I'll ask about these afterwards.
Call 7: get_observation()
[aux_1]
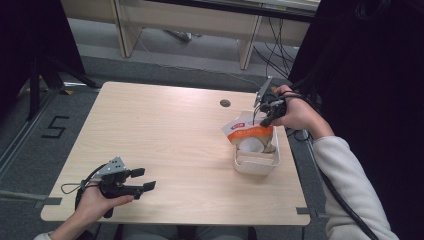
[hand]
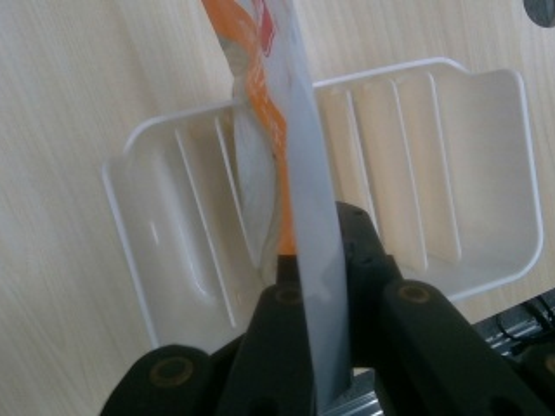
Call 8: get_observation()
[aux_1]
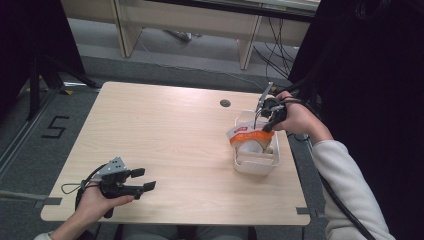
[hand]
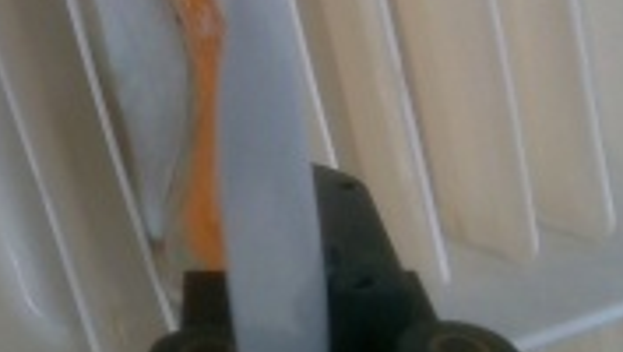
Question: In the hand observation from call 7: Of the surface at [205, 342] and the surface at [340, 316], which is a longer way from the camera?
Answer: the surface at [205, 342]

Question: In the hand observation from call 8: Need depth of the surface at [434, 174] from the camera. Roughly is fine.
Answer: 28cm

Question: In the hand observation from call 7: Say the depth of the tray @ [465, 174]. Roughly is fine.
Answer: 26cm

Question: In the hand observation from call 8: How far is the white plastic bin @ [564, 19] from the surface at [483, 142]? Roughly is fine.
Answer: 5cm

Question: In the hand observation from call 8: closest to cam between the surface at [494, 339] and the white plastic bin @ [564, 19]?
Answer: the surface at [494, 339]

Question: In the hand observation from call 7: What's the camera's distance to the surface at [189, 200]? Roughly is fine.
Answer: 28cm

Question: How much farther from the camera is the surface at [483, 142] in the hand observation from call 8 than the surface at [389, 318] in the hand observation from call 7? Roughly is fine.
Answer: 20cm

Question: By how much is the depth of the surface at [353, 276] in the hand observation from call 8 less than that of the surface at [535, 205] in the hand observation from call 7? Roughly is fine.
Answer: 13cm

